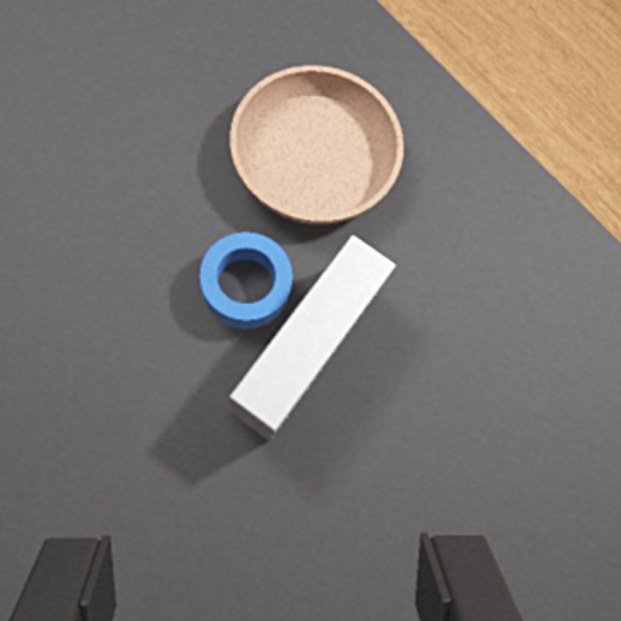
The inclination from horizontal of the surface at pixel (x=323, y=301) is 0°.
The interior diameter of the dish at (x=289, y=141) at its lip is 9.3 centimetres.
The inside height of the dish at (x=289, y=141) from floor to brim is 1.6 centimetres.
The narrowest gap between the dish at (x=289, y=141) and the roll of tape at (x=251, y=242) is 1.7 centimetres.
